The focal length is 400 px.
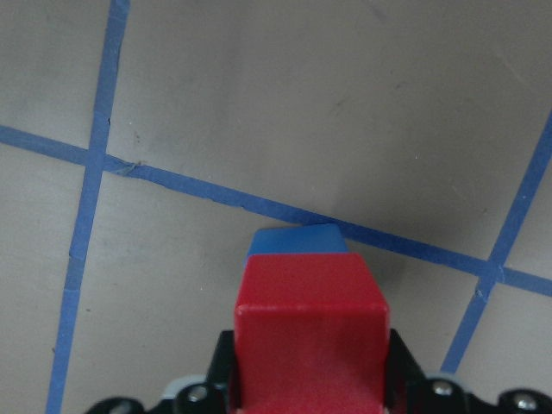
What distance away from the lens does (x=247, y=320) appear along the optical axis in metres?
0.13

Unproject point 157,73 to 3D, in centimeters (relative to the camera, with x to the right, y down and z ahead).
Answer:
(-6.4, -7.1, 21.4)

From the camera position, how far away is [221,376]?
121 mm

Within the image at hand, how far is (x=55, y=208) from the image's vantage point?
0.23 metres

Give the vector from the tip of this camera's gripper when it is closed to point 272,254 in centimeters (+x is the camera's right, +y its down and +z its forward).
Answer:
(-1.4, -3.7, 1.4)

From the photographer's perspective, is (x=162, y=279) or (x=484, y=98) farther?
(x=162, y=279)

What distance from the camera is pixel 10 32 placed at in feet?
0.70

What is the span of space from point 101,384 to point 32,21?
0.722 feet

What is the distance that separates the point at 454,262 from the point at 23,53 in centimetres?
26.5

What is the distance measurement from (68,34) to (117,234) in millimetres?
111

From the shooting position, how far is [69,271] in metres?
0.24

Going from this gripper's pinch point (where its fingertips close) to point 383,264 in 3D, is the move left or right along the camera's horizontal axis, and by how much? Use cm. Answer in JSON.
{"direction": "right", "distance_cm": 5.0}

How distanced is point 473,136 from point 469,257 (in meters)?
0.07

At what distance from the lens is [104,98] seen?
21.8 cm

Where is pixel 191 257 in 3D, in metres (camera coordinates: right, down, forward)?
(-0.051, 0.030, 0.238)

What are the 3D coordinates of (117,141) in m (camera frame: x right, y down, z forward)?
(-0.089, -0.036, 0.223)

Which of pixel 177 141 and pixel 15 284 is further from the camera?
pixel 15 284

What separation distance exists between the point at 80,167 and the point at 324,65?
147 mm

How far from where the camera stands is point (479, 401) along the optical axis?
111 mm

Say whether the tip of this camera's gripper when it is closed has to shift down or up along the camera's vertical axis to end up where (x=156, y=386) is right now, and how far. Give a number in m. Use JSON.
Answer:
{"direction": "down", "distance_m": 0.059}

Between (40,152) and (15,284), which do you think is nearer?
(40,152)

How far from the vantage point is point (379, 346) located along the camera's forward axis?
0.13m

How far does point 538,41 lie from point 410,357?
17.7 centimetres

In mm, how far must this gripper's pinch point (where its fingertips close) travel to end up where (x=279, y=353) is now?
35

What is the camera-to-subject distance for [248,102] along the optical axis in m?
0.22
